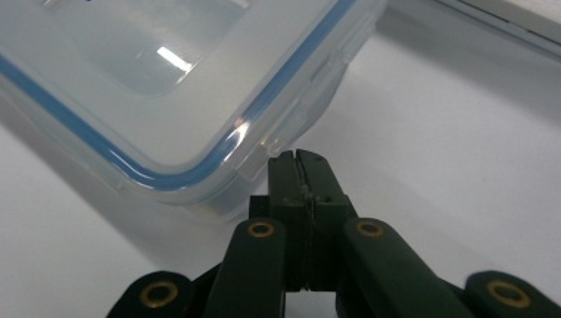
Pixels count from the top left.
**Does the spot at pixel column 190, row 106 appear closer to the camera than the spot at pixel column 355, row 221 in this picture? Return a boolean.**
False

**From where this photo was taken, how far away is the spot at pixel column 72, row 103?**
10 cm.

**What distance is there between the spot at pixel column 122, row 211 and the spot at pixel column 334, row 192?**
They're about 11 cm apart.

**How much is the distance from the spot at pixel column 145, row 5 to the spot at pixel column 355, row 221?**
Close to 19 cm.

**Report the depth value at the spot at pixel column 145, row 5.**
Close to 19 cm.

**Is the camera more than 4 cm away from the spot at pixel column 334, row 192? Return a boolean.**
True

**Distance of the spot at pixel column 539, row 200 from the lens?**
It's about 15 cm away.

